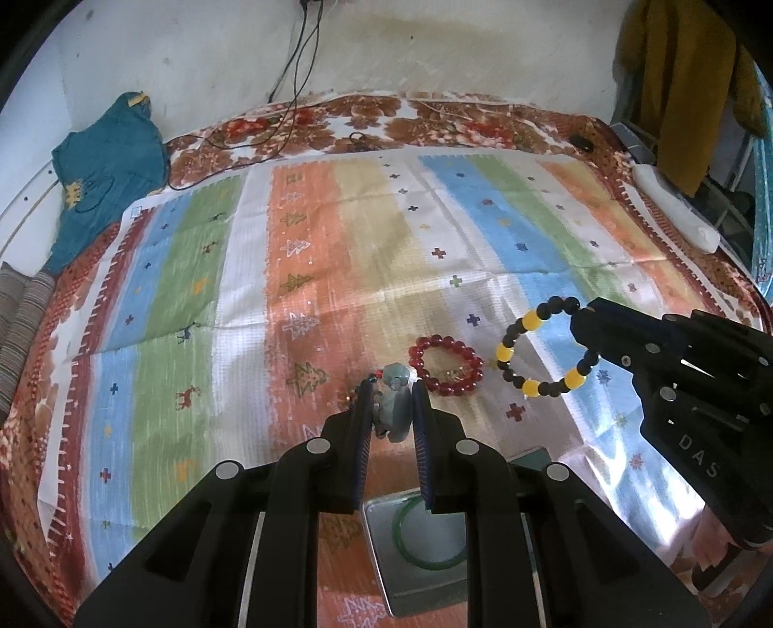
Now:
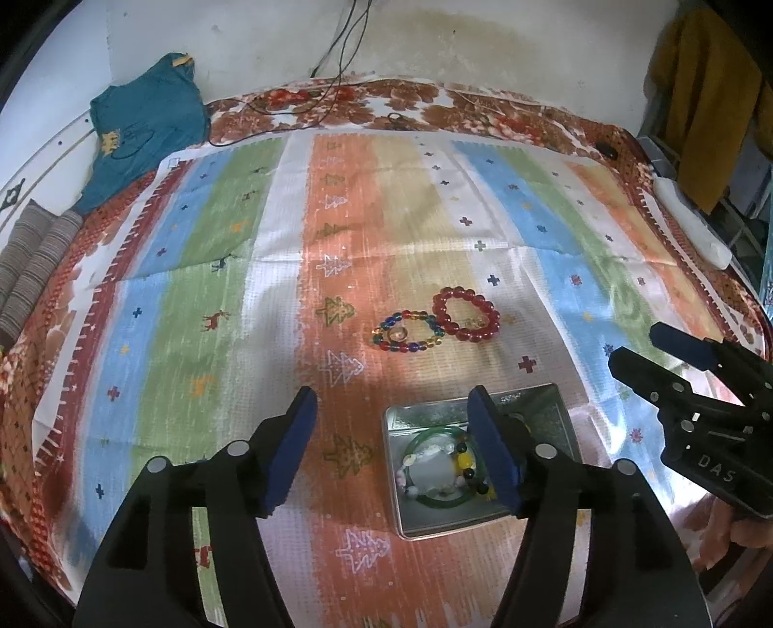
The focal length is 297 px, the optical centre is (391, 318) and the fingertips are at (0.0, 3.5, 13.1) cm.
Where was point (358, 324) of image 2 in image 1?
[331, 391]
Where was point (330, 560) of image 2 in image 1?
[333, 625]
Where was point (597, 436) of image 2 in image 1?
[594, 476]
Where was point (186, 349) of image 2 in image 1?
[164, 430]
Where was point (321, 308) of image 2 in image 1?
[291, 377]
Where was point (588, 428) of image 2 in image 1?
[584, 470]
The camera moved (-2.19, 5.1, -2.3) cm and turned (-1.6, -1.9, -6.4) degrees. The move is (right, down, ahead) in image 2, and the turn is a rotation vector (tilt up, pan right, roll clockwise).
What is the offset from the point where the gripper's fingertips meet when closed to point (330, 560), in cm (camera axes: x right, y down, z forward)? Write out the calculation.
In image 1: (333, 625)
Lens distortion: too large to triangulate
Depth ≈ 16.8 cm
Right of the camera ≈ -4.7 cm
Down from the camera ≈ 18.5 cm
Offset = (right, down, depth) − fingertips = (-4.7, 18.5, 16.8) − (0.0, 3.5, 13.1) = (-4.7, 15.0, 3.7) cm
Between the fingers? no
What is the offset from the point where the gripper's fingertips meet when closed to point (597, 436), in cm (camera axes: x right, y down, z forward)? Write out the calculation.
In image 1: (594, 476)
Lens distortion: too large to triangulate
Depth ≈ 23.0 cm
Right of the camera ≈ 20.9 cm
Down from the camera ≈ 11.9 cm
Offset = (right, down, depth) − fingertips = (20.9, 11.9, 23.0) − (0.0, 3.5, 13.1) = (20.9, 8.4, 9.9) cm
Between the fingers? no
